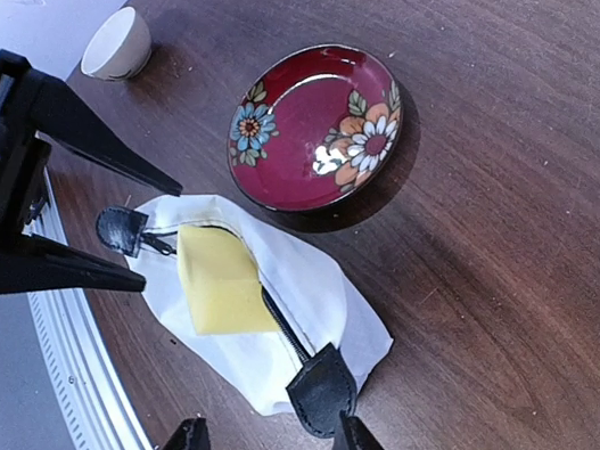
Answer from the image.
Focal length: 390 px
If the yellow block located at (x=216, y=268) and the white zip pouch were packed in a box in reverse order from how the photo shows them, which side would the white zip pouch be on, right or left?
left
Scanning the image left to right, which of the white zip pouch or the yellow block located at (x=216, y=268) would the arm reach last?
the white zip pouch
